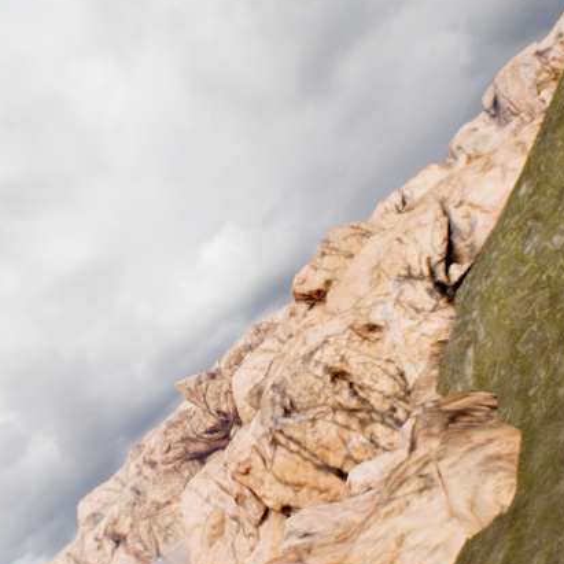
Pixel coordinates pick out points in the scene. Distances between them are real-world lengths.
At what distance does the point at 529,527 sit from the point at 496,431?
7.85 meters

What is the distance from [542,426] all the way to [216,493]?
182ft

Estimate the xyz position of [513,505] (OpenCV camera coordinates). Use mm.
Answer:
(8327, 8115, 15432)

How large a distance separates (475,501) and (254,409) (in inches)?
1841

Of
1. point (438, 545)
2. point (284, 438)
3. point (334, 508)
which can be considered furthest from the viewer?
point (284, 438)

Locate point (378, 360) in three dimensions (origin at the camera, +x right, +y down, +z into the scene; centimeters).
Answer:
(919, 781, 4243)

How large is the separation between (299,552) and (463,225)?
112ft

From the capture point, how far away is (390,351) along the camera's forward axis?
4263cm

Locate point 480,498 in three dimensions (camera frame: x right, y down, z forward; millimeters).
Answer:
(7792, 8577, 16775)

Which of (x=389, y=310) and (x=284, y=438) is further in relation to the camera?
(x=389, y=310)

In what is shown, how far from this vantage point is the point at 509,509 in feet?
51.0

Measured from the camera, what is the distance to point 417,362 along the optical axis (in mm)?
41283

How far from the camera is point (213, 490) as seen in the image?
2471 inches

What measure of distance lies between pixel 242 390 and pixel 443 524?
175ft

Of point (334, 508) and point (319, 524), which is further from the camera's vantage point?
point (334, 508)

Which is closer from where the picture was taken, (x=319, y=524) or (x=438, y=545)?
(x=438, y=545)

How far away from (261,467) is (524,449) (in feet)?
105

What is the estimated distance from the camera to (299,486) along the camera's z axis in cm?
4151

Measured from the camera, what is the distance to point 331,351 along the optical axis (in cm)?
4309

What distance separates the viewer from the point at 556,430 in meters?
16.3

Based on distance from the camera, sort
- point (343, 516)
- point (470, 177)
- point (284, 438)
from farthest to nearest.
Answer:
point (470, 177), point (284, 438), point (343, 516)

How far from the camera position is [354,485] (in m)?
31.4

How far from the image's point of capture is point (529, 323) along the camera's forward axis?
25.7 m
